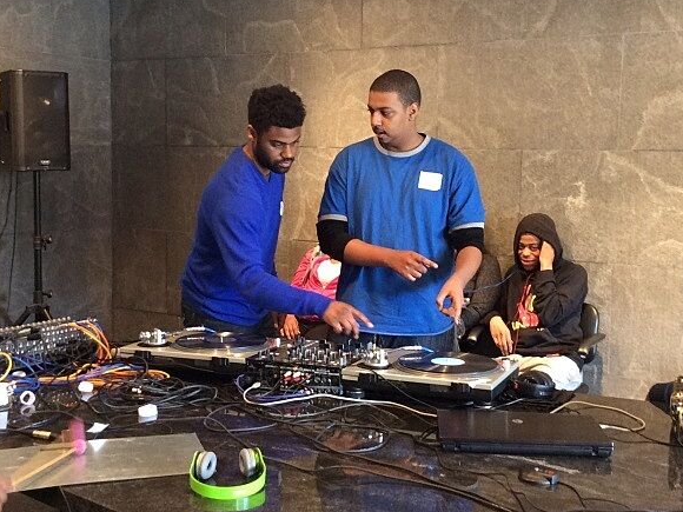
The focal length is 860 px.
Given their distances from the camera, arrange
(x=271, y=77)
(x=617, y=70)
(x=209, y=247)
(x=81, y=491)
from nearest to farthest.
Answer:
1. (x=81, y=491)
2. (x=209, y=247)
3. (x=617, y=70)
4. (x=271, y=77)

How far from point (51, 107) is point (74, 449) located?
3541mm

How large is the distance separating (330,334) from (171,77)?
276 centimetres

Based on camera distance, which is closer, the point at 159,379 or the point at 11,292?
the point at 159,379

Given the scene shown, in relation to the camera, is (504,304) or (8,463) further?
(504,304)

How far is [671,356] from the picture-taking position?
158 inches

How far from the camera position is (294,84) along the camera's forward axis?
4960 mm

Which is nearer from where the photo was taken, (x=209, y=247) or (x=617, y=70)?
(x=209, y=247)

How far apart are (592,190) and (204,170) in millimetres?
2402

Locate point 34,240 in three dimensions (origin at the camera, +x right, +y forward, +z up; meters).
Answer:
(-1.75, 4.92, 0.09)

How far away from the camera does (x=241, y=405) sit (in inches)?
79.1

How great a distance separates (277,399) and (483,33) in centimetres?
287

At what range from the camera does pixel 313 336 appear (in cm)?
422

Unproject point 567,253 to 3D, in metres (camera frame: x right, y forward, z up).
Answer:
(1.12, 4.21, 0.01)

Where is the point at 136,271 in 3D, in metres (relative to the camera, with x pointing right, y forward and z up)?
(-1.37, 5.73, -0.10)

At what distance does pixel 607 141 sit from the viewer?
13.4 ft

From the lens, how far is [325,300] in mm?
2328

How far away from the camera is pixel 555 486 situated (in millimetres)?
1525

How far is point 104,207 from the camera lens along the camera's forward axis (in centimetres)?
575

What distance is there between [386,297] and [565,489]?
1334 mm

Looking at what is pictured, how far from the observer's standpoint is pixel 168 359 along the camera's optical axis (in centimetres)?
225

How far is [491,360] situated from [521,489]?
622 millimetres

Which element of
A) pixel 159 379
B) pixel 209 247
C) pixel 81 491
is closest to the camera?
pixel 81 491
